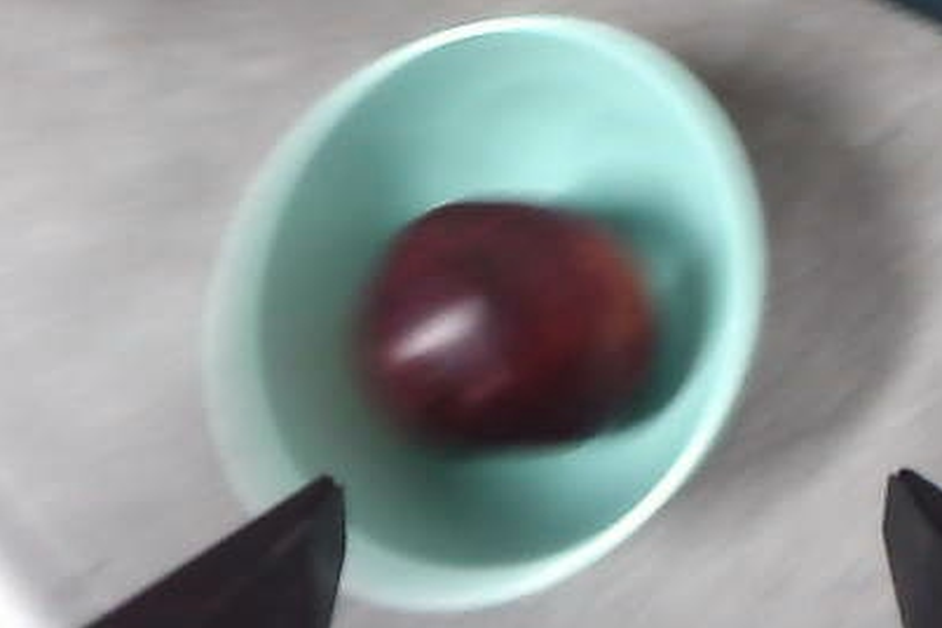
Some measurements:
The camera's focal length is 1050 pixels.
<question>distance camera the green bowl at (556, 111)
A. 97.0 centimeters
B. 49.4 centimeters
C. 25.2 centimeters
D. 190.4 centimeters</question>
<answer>C. 25.2 centimeters</answer>
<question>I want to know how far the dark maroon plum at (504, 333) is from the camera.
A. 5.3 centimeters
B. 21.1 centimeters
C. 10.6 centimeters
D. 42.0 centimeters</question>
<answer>B. 21.1 centimeters</answer>
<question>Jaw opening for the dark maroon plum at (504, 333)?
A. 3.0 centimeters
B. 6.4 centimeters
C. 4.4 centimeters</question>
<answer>B. 6.4 centimeters</answer>
